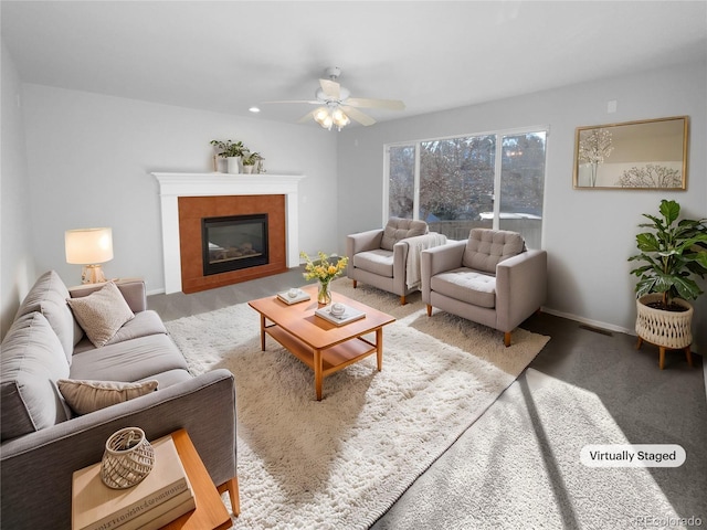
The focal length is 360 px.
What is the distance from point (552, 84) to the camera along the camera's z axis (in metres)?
3.58

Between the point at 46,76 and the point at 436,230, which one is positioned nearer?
the point at 46,76

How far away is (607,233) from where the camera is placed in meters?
3.51

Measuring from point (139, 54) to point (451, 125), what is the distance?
351 centimetres

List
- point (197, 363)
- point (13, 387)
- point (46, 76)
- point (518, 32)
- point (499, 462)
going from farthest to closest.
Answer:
point (46, 76) > point (197, 363) > point (518, 32) > point (499, 462) > point (13, 387)

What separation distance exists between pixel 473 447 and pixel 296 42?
2872 millimetres

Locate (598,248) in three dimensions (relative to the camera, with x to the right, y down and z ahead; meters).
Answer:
(2.41, -0.16, 3.58)

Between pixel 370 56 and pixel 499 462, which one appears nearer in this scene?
pixel 499 462

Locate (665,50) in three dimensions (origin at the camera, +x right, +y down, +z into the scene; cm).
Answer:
(232, -160, 270)

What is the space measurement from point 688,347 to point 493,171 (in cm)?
261

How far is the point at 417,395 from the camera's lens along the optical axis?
2.50 meters

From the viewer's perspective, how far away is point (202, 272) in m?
5.14

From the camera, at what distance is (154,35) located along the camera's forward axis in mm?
2521

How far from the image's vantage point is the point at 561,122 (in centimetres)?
371

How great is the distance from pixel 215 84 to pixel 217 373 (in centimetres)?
322

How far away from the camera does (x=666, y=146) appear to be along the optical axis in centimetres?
309

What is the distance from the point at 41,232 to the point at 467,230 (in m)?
4.99

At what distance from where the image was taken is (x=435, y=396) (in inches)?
97.7

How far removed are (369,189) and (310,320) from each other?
12.1 ft

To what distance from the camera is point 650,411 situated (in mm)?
2332

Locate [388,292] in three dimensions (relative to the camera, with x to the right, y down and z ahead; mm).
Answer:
(449, 349, 4688)

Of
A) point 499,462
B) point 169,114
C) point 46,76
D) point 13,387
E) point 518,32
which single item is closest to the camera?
point 13,387

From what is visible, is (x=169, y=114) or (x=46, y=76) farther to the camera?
(x=169, y=114)
